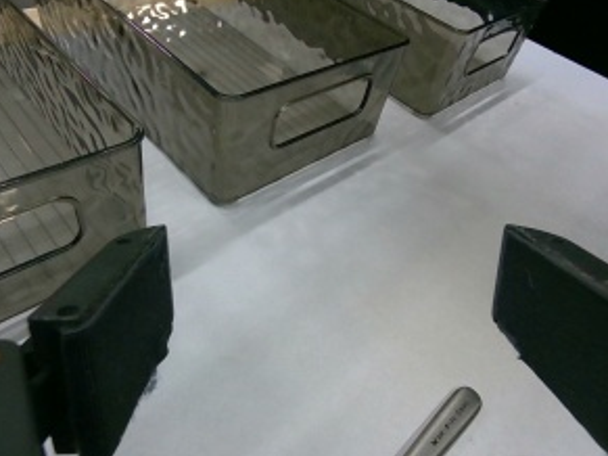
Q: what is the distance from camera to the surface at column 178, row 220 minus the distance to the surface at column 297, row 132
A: About -0.072 m.
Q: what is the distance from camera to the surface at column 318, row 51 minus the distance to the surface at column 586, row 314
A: About 0.282 m.
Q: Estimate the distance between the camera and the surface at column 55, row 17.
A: About 0.336 m.
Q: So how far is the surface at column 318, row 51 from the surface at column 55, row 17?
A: About 0.202 m.
